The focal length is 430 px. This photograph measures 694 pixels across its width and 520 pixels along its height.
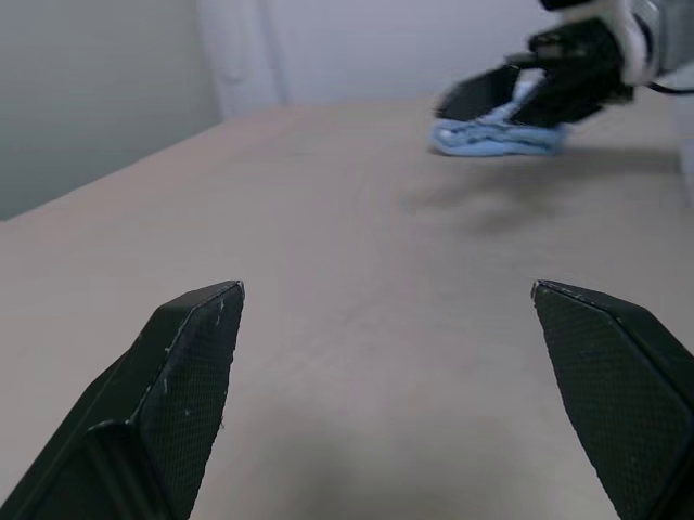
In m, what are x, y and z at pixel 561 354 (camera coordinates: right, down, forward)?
(0.045, 0.019, 0.090)

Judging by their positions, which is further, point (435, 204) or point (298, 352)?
point (435, 204)

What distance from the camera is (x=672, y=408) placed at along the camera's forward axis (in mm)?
60

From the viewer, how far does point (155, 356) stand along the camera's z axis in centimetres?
6.4

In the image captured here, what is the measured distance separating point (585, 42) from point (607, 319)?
304 mm

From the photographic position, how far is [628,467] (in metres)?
0.067

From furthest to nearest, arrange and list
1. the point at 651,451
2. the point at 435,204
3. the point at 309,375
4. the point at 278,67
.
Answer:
the point at 278,67 → the point at 435,204 → the point at 309,375 → the point at 651,451

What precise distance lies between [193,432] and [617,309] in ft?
0.249

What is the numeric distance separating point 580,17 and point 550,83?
4.7cm

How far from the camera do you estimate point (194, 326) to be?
0.239ft

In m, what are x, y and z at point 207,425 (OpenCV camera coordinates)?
(-0.025, 0.029, 0.075)

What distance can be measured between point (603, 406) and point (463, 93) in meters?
0.267

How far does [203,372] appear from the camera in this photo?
2.93 inches

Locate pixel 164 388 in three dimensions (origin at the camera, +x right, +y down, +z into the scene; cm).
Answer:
(-2.7, 1.8, 6.1)

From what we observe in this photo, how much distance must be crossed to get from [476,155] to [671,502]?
1.599ft

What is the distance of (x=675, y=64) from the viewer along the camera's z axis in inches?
11.90

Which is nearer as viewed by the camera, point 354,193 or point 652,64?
point 652,64

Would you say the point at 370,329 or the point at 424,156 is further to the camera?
the point at 424,156

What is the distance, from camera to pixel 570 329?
0.283ft

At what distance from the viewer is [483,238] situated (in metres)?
0.337

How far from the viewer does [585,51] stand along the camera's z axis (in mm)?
297

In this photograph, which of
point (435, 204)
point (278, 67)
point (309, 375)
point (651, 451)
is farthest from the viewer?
point (278, 67)

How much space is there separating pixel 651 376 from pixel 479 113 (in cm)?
28.3
